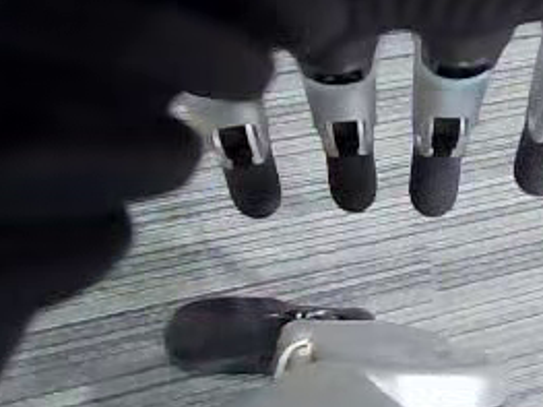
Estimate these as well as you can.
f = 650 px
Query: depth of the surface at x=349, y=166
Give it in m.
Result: 0.190 m
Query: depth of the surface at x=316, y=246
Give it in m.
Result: 0.569 m
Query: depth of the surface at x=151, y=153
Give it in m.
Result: 0.075 m
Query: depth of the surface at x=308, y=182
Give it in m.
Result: 0.579 m
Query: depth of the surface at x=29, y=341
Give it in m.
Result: 0.542 m
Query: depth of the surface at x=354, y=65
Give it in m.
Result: 0.141 m
